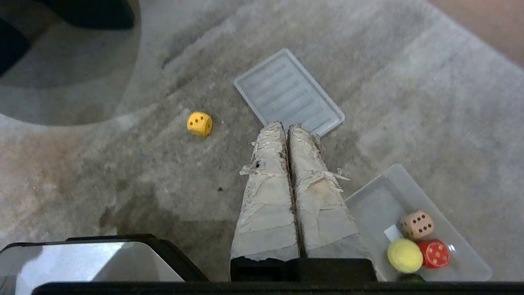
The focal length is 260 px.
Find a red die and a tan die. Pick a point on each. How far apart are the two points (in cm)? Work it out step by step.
Red die: pixel (434, 253), depth: about 51.7 cm
Tan die: pixel (417, 223), depth: about 53.7 cm
Offset across the image: about 5.9 cm
Depth offset = 53.7 - 51.7 = 2.0 cm
Total distance = sqrt(offset across the image^2 + depth offset^2) = sqrt(5.9^2 + 2.0^2) = 6.2 cm
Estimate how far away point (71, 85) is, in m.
0.790
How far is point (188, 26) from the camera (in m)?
0.809
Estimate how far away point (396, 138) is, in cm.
64.6
